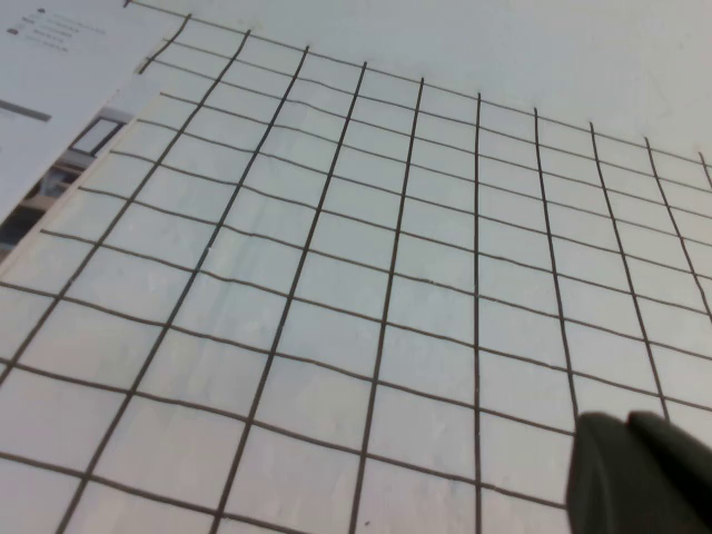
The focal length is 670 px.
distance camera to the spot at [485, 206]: 44 cm
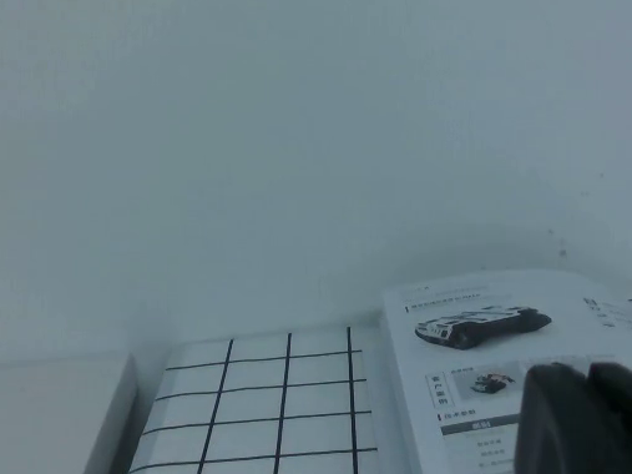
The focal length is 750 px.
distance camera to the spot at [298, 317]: 61 cm
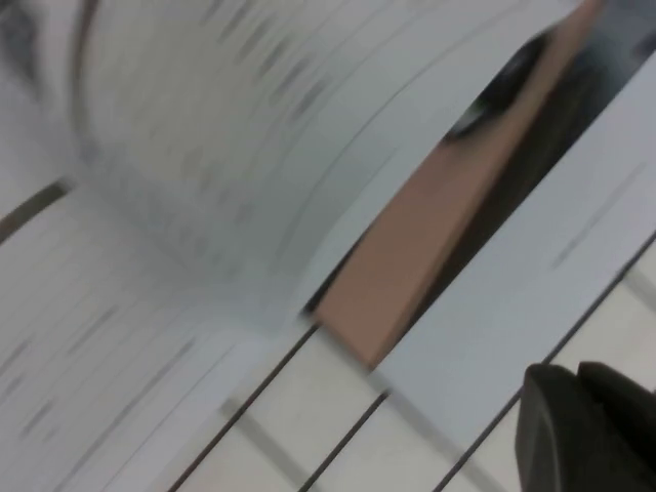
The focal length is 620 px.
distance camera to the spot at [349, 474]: 26 cm
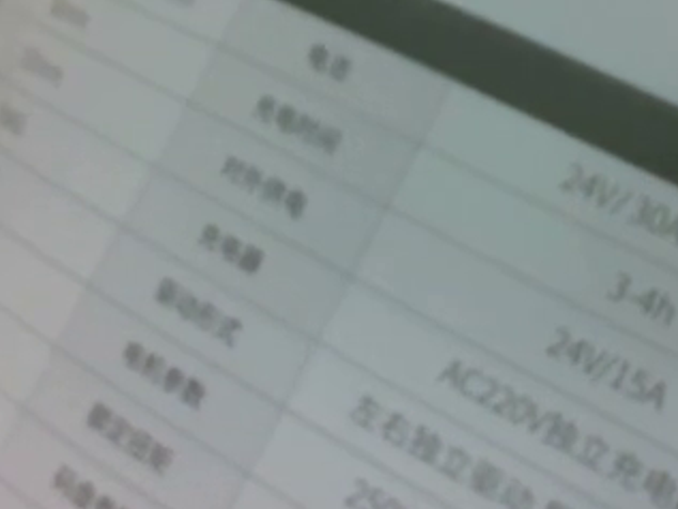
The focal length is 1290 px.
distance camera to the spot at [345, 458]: 15 cm
